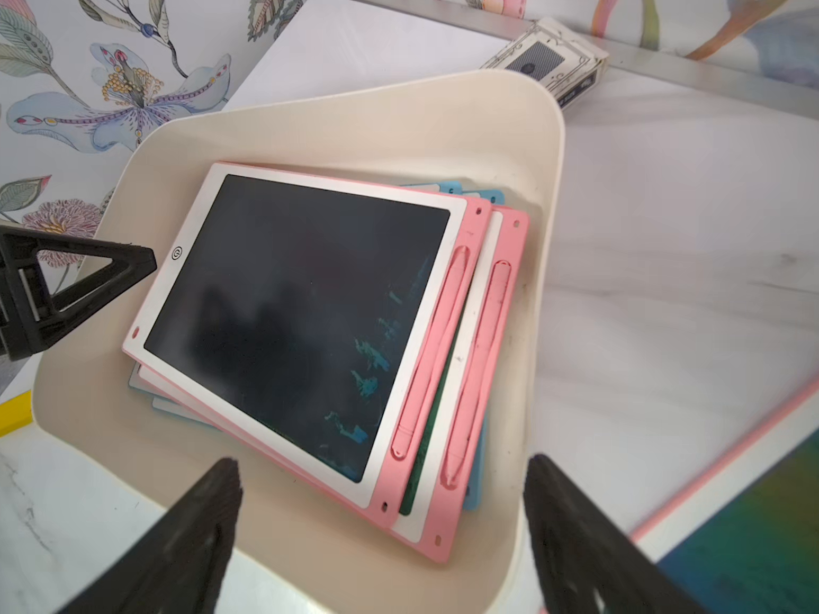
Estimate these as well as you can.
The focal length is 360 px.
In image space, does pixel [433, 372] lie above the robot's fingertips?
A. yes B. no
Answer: A
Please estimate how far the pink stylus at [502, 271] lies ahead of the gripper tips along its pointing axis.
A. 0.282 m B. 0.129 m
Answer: B
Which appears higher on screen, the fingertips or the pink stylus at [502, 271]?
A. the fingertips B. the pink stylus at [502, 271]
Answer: B
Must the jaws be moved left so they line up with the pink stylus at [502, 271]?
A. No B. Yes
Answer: A
